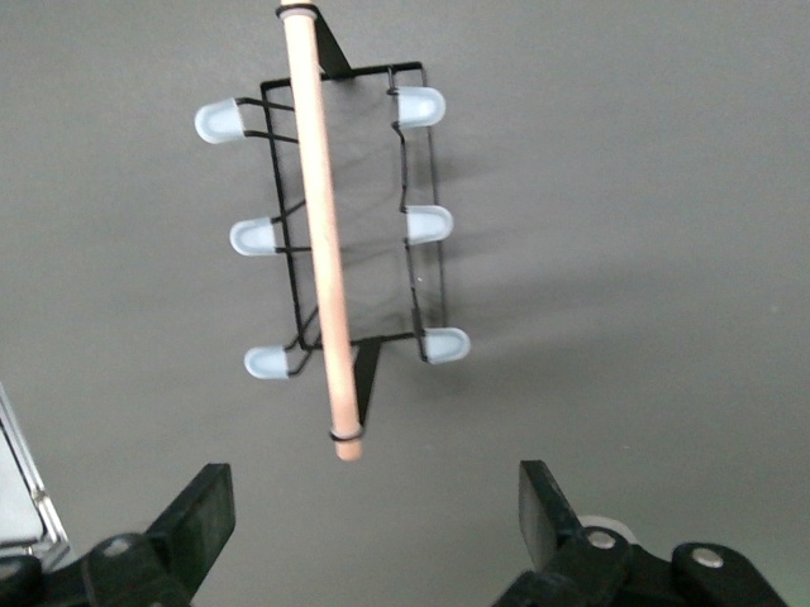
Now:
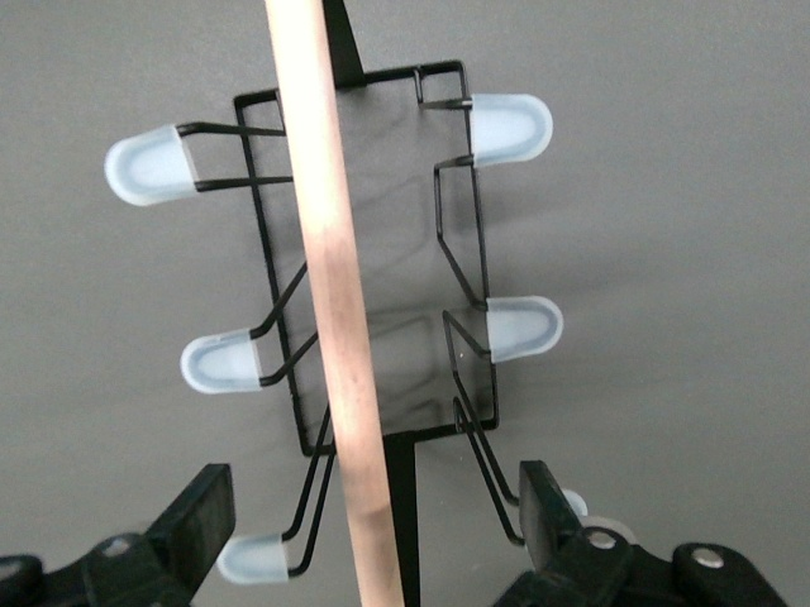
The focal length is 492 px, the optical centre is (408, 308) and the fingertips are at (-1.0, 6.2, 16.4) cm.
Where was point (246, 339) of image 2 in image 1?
[267, 223]
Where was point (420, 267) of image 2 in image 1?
[390, 211]
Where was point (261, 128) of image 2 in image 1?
[278, 104]
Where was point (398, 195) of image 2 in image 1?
[375, 158]
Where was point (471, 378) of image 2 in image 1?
[426, 298]
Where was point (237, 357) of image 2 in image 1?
[261, 233]
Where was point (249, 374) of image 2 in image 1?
[268, 245]
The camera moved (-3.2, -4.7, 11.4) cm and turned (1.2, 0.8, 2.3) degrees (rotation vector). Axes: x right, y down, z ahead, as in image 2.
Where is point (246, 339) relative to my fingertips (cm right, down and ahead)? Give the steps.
Match in image 1: (267, 223)
Lens distortion: small
With the camera's turn undone = (267, 223) rotated by (-1.2, -0.8, -2.3) degrees = (257, 239)
Shift in y = 239 - 339 = -100 px
Pixels from centre = 239 - 308 = -69 px
Depth = (focal length × move down - pixels from centre × move ahead) / shift = (492 × (-4.7) - (-69) × 11.4) / (-100) = (-2312.4 - (-786.6)) / (-100) = -1525.8 / (-100) = 15.3 cm
Right of the camera = (x - centre x) × depth / focal length = (246 - 408) × 15.3 / 492 = -5.0 cm
Down from the camera = (y - centre y) × depth / focal length = (339 - 308) × 15.3 / 492 = 1.0 cm
Offset = (right, down, depth) - fingertips = (-5.0, 1.0, 15.3) - (-1.0, 6.2, 16.4) = (-4.0, -5.2, -1.1) cm
Is that point where the fingertips would close? no
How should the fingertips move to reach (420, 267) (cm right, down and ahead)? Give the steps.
Match in image 1: (390, 211)
Lens distortion: small
With the camera's turn undone = (390, 211) rotated by (-1.2, -0.8, -2.3) degrees = (380, 223)
Shift in y = 223 - 267 = -44 px
Pixels from centre = 223 - 308 = -85 px
Depth = (focal length × move down - pixels from centre × move ahead) / shift = (492 × (-4.7) - (-85) × 11.4) / (-44) = (-2312.4 - (-969)) / (-44) = -1343.4 / (-44) = 30.5 cm
Right of the camera = (x - centre x) × depth / focal length = (420 - 408) × 30.5 / 492 = 0.7 cm
Down from the camera = (y - centre y) × depth / focal length = (267 - 308) × 30.5 / 492 = -2.5 cm
Offset = (right, down, depth) - fingertips = (0.7, -2.5, 30.5) - (-1.0, 6.2, 16.4) = (1.7, -8.7, 14.1) cm
Is that point where the fingertips would close? no
